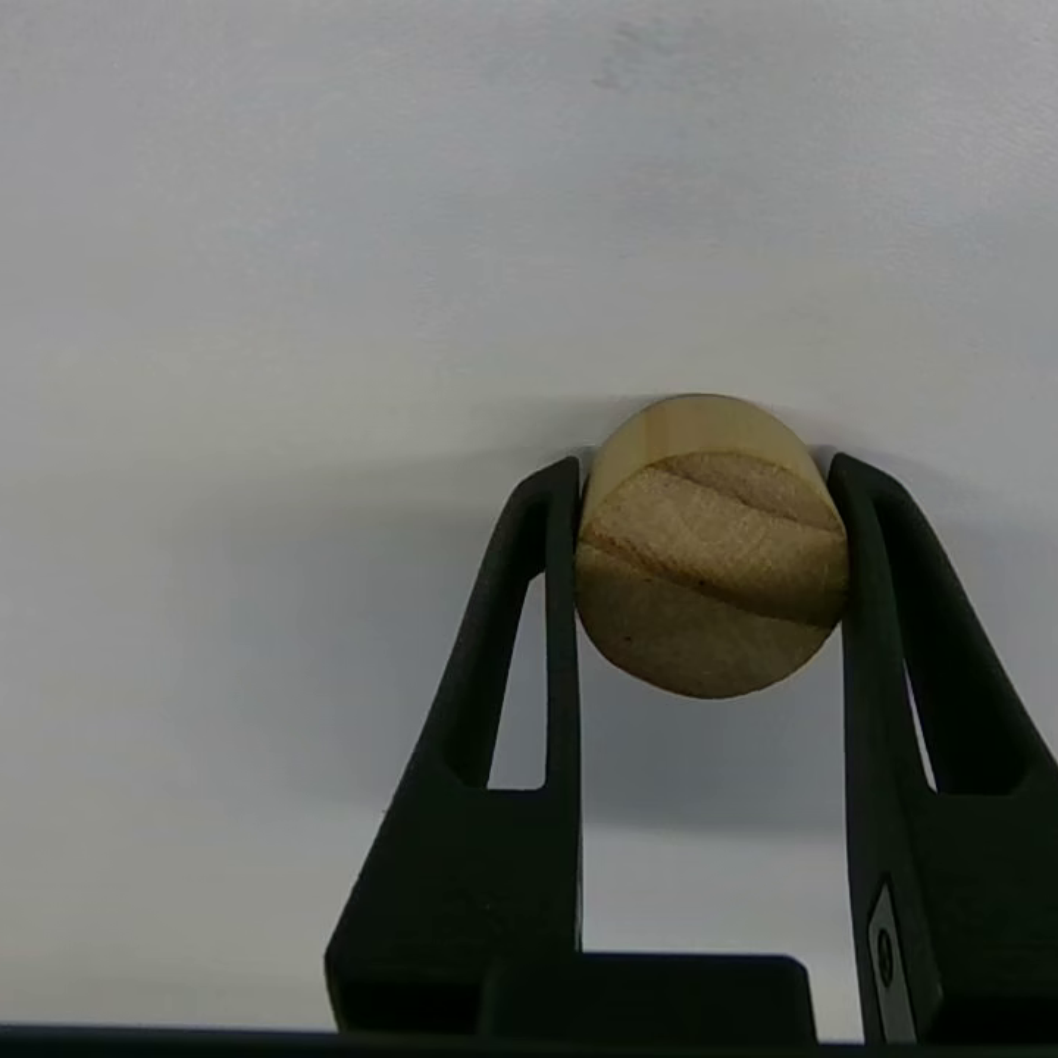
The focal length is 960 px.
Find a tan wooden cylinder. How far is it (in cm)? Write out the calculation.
Pixel: (714, 545)
Opposite edges: (578, 546), (845, 546)
Size in pixels = 845 - 578 = 267 px
True size ≈ 3.1 cm
Distance = focal length × true size / size in pixels = 960 × 3.1 / 267 = 11.1 cm
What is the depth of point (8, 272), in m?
0.134
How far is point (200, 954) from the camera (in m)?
0.180
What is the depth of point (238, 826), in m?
0.169
